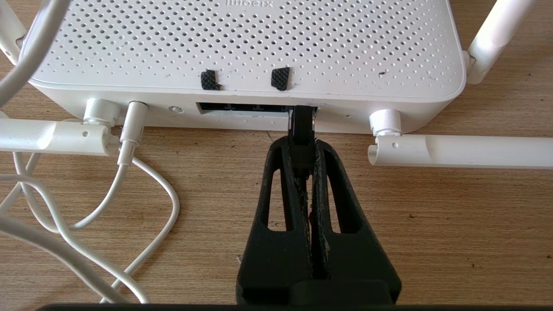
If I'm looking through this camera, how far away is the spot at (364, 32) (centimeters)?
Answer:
about 13.0 centimeters
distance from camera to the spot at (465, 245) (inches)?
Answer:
about 5.3 inches
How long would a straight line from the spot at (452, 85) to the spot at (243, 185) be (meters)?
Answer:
about 0.107 meters
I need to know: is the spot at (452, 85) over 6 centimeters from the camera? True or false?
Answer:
true
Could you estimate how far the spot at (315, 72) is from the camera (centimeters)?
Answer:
about 12.3 centimeters
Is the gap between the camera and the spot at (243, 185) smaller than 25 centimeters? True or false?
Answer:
true
